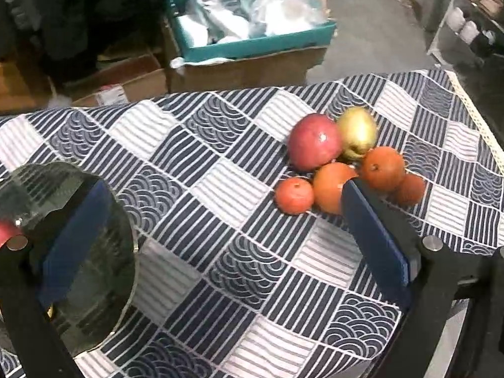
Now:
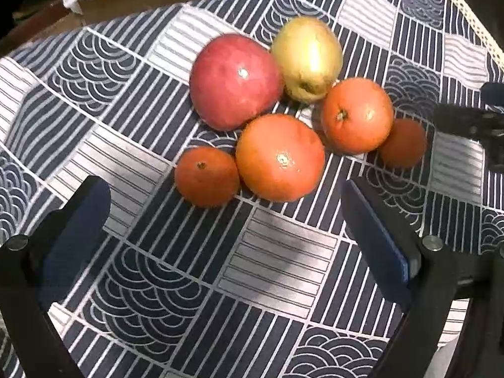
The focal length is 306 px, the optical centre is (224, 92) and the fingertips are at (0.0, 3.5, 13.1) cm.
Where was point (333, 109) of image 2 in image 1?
[369, 164]
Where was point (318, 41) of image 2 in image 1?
[365, 123]
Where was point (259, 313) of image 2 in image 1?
[317, 282]
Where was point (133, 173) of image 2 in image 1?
[245, 190]
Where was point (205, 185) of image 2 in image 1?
[297, 198]
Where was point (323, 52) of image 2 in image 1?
[367, 130]
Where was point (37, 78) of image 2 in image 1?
[177, 120]
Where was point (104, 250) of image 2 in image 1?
[226, 235]
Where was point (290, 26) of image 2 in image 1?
[348, 112]
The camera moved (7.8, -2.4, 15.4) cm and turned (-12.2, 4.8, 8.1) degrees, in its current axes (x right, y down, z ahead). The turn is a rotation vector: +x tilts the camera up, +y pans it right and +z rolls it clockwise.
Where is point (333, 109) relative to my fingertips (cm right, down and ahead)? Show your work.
Match in image 1: (369, 164)
Lens distortion: too large to triangulate
Estimated depth ≈ 23.0 cm
Right of the camera ≈ 8.6 cm
Down from the camera ≈ 1.4 cm
Offset = (right, down, depth) - fingertips = (8.6, 1.4, 23.0) - (0.0, 3.5, 13.1) = (8.6, -2.1, 9.9) cm
Between the fingers? no
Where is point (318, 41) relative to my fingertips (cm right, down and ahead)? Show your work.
Match in image 1: (365, 123)
Lens distortion: too large to triangulate
Estimated depth ≈ 23.2 cm
Right of the camera ≈ 7.5 cm
Down from the camera ≈ -4.0 cm
Offset = (right, down, depth) - fingertips = (7.5, -4.0, 23.2) - (0.0, 3.5, 13.1) = (7.5, -7.5, 10.1) cm
Between the fingers? no
